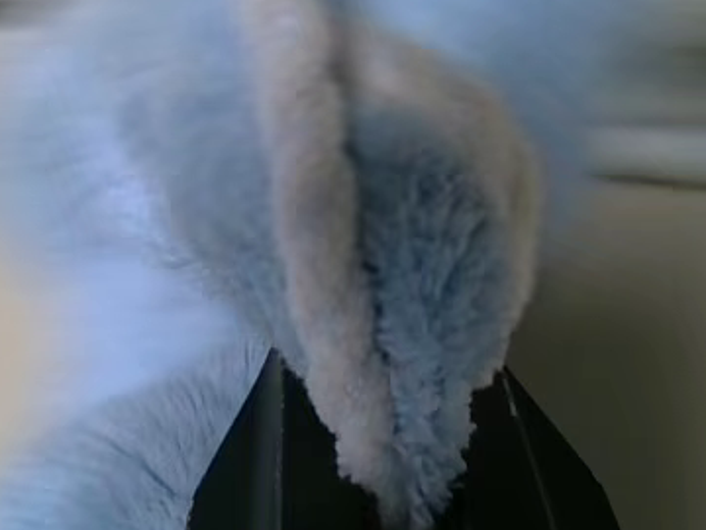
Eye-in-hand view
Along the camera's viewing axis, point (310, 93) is seven centimetres out.
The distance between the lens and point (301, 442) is six centimetres.
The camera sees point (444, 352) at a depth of seven centimetres.
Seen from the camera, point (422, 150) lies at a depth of seven centimetres.
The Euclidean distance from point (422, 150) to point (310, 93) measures one centimetre.
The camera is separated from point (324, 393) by seven centimetres.
